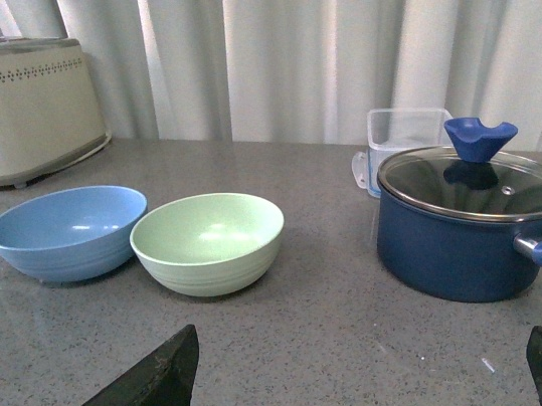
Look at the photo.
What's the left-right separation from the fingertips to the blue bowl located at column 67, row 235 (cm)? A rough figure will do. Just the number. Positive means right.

-28

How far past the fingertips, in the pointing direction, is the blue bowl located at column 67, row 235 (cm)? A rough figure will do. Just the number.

30

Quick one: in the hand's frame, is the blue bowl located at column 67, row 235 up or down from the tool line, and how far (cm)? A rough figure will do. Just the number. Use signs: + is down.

14

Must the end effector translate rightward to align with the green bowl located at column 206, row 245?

no

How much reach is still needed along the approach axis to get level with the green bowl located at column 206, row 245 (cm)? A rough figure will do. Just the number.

29

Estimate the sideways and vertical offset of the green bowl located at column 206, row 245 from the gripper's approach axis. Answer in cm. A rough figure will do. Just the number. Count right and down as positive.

-13, 14

